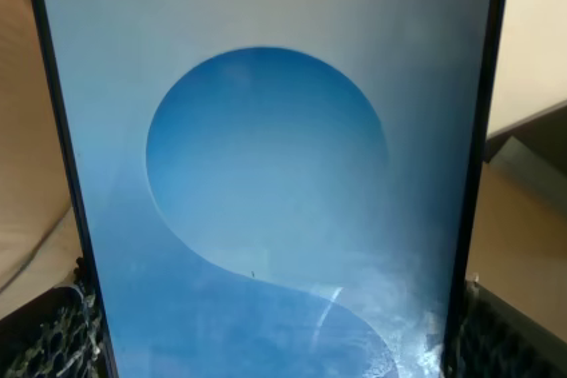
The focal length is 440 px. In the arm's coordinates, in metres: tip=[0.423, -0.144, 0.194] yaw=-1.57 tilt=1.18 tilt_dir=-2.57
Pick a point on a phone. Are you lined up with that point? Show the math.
Phone: pixel (269, 39)
Spot straight below the gripper: (275, 302)
Error right in the image ≈ 0.036 m
Error up in the image ≈ 0.033 m
Image right, in the arm's axes = (cos(yaw), sin(yaw)) = (cos(-1.57), sin(-1.57)) = (0.001, -1.000)
Image up, in the arm's axes = (-sin(yaw), cos(yaw)) = (1.000, 0.001)
Move = error right × image right + error up × image up = 0.036 × (0.001, -1.000) + 0.033 × (1.000, 0.001) = (0.033, -0.036) m
Goal = tip + move = (0.423, -0.144) + (0.033, -0.036) = (0.456, -0.180) m
Distance to move = √(0.033² + (-0.036)²) = 0.049 m
Lined up (within 0.02 m)? 0.049 ≥ 0.02, so no
